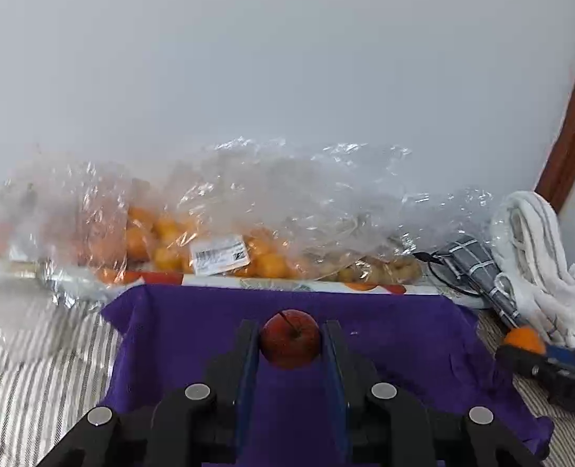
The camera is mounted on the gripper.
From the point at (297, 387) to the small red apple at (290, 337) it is 6.0 inches.
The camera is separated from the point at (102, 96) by 11.6 inches.
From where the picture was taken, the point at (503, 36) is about 13.6 inches away.
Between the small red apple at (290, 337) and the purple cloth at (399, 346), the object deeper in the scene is the purple cloth.
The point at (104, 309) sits 9.0 inches from the camera.
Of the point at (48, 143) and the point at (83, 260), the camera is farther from the point at (48, 143).
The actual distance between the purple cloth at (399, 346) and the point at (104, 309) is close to 10.9 inches.
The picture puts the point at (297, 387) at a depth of 9.4 inches.
